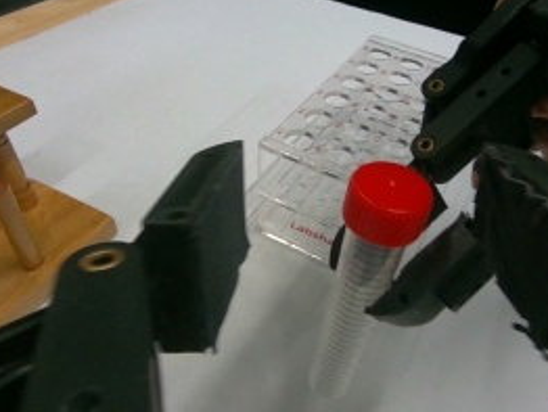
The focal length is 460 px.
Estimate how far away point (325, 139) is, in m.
0.249
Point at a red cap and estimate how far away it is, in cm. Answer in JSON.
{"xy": [390, 197], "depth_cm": 11.3}
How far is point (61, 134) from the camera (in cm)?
33.4
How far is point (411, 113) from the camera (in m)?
0.280
